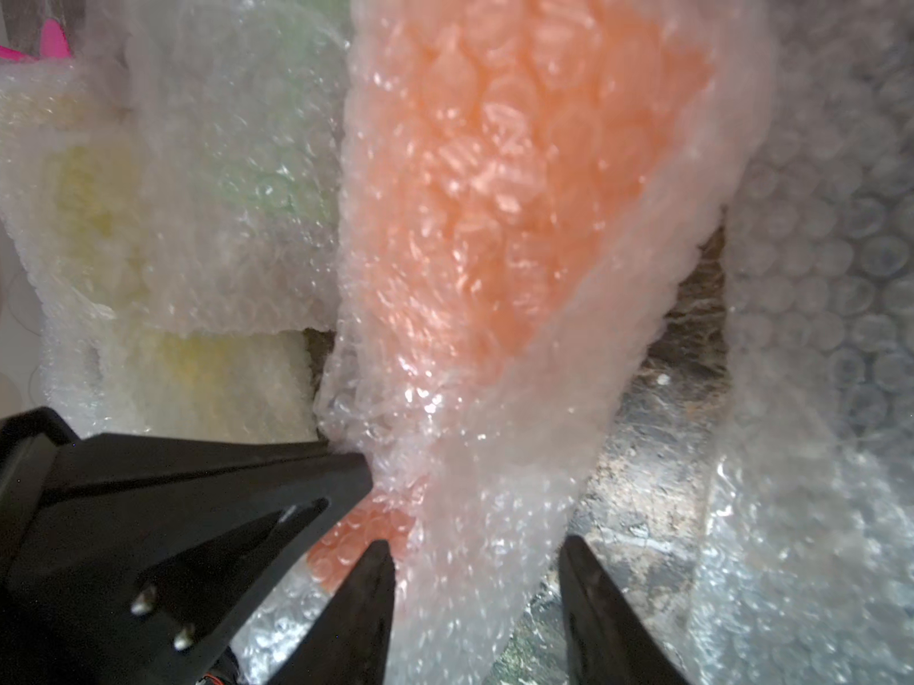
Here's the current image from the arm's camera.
- lateral delta fingertips to the bubble wrap sheet located at (864,552)
1. 117 millimeters right
2. 117 millimeters left
- 1. 117 millimeters right
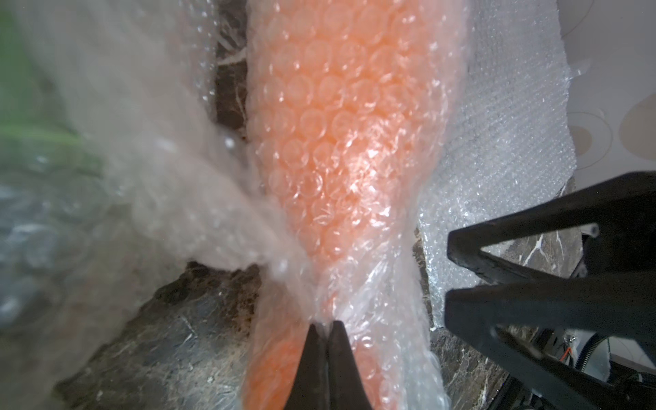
- lateral delta fingertips to the bubble wrap sheet located at (506,165)
1. 219 millimeters right
2. 219 millimeters left
- 1. 219 millimeters right
